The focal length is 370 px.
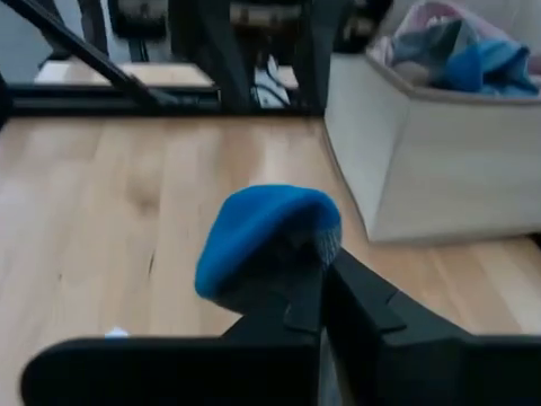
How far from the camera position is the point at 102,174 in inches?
19.90

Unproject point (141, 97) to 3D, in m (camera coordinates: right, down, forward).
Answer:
(-0.205, -0.167, 0.584)

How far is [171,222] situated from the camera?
451mm

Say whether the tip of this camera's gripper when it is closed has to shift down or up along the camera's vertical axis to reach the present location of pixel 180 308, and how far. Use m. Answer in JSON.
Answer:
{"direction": "down", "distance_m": 0.088}

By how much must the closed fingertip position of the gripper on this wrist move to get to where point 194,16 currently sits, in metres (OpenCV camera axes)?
(-0.057, -0.121, 0.093)

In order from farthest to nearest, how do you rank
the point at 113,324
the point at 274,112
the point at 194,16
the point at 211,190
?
the point at 274,112 > the point at 211,190 > the point at 113,324 > the point at 194,16

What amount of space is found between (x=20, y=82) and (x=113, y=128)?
0.163 m

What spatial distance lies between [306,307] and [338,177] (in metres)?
0.490

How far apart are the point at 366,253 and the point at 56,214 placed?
1.238 ft

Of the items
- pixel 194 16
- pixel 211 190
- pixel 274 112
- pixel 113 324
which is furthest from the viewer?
pixel 274 112

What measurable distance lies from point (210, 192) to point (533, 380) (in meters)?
0.476

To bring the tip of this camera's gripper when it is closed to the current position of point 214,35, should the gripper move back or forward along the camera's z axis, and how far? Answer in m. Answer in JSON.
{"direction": "forward", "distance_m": 0.089}

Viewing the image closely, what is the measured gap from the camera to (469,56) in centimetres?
32.9

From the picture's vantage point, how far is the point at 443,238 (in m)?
0.449

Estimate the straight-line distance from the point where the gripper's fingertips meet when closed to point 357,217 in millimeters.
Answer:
390

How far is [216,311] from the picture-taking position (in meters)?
0.369

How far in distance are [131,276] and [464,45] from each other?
1.335 ft

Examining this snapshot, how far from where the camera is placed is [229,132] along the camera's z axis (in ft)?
1.994

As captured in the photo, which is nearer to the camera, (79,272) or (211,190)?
(79,272)

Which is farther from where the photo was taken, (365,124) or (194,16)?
(365,124)

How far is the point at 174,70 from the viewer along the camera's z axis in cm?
71.0

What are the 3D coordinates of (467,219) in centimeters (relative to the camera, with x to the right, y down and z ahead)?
(23.5, 2.0, 42.4)

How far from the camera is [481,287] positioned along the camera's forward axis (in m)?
0.419

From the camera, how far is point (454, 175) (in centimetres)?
36.8

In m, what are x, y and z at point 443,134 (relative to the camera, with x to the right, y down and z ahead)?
(0.161, -0.063, 0.330)

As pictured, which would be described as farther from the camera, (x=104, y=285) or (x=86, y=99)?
(x=86, y=99)

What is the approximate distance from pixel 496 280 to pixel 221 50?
1.369ft
